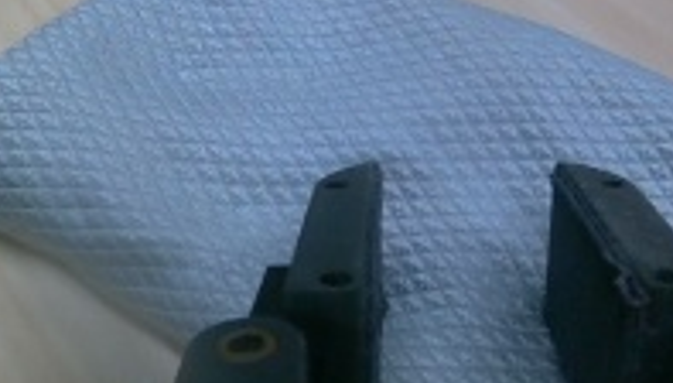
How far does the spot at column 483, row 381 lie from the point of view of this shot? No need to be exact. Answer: approximately 4 inches
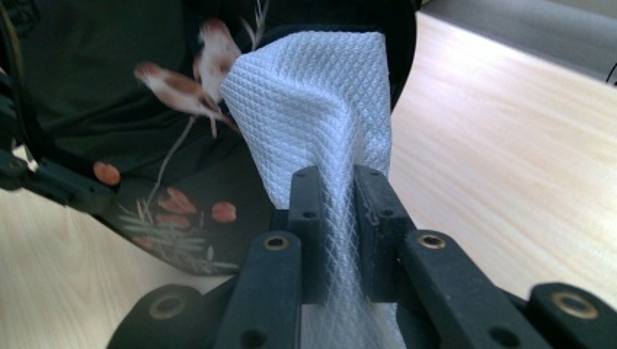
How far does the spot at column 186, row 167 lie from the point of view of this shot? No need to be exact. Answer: approximately 7 inches
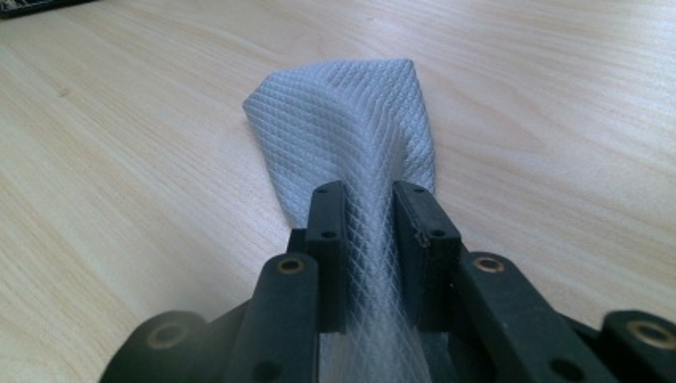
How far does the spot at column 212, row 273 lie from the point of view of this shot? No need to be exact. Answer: approximately 4 inches
